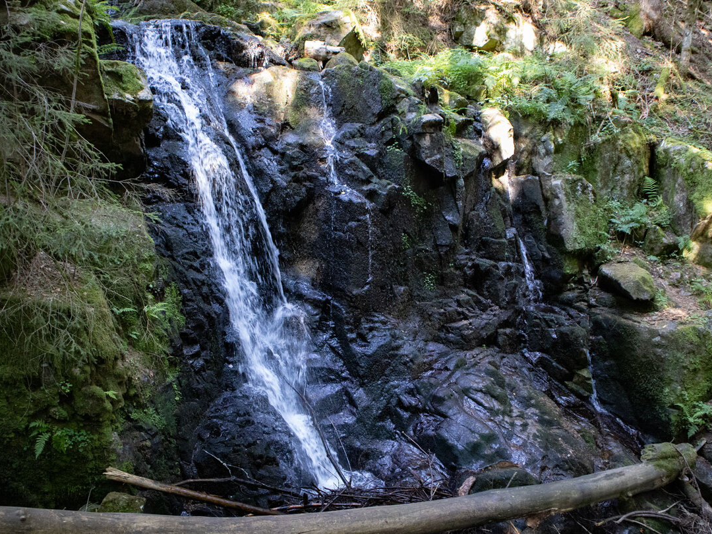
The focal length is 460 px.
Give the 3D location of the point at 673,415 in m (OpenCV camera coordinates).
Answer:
(4.82, 2.24, 6.75)

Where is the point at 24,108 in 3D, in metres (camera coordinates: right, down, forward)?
(-3.14, -1.51, 4.51)

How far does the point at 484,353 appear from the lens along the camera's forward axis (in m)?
7.77

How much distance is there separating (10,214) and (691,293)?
32.2ft

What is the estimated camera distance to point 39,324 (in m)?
3.81

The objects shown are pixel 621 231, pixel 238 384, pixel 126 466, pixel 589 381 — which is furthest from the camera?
pixel 621 231

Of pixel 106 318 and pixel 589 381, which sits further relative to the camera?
pixel 589 381

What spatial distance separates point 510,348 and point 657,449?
2.94m

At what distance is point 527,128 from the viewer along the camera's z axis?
9.82 m

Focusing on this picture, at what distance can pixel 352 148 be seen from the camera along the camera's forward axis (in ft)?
25.9

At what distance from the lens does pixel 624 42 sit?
11697 millimetres

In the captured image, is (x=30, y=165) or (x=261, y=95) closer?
(x=30, y=165)

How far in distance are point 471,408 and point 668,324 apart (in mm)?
3659

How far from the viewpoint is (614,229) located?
914 centimetres

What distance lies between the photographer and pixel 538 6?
12.2 metres

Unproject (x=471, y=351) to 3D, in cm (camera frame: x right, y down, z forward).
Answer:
(199, 144, 777)

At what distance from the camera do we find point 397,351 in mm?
7247

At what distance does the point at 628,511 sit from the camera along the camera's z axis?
4.98m

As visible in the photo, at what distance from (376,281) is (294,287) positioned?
1.35 metres

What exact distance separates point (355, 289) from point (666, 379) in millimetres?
5051

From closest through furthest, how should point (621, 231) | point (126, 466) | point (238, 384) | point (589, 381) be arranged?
point (126, 466)
point (238, 384)
point (589, 381)
point (621, 231)

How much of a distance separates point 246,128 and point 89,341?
16.3ft
